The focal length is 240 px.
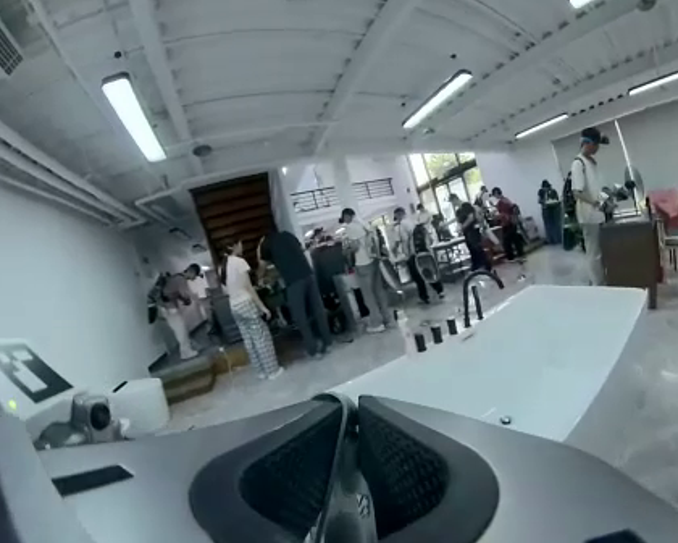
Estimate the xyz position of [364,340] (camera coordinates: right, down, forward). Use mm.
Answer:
(289, 810, 2794)

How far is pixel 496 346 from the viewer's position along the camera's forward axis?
1.038m

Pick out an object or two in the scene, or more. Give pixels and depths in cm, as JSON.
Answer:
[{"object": "tub", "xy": [538, 356], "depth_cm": 103.1}]

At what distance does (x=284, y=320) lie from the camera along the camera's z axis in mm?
3132

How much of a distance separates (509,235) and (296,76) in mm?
4112

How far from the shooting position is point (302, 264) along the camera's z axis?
257.7 centimetres

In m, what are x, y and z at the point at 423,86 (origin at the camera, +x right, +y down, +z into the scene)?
(0.995, -2.278, 2.472)

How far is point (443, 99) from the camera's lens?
226.2 centimetres

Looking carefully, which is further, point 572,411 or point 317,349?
point 317,349

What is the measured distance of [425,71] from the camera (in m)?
2.185

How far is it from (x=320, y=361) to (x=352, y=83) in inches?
112.28

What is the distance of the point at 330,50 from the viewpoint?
1.741 metres

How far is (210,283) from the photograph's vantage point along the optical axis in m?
3.713

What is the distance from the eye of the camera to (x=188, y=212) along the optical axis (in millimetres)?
3826

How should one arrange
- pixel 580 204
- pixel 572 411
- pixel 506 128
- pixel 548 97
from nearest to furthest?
pixel 572 411
pixel 580 204
pixel 548 97
pixel 506 128

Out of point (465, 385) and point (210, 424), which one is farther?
point (210, 424)

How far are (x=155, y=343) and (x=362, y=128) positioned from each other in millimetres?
4492

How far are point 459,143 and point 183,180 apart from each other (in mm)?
4604
